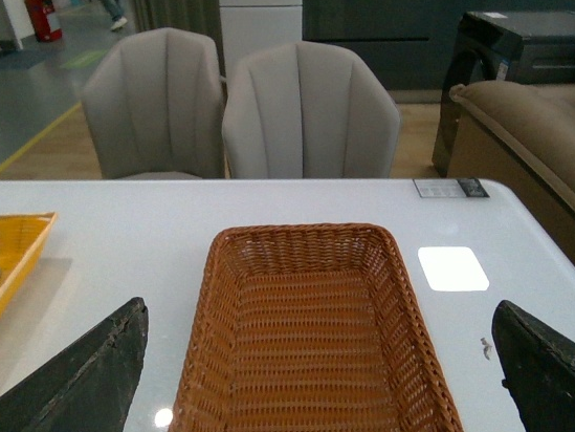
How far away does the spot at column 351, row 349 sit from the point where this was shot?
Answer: 47.9 cm
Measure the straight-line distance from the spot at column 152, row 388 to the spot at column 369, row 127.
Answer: 76.6 cm
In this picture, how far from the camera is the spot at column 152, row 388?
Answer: 44.9 cm
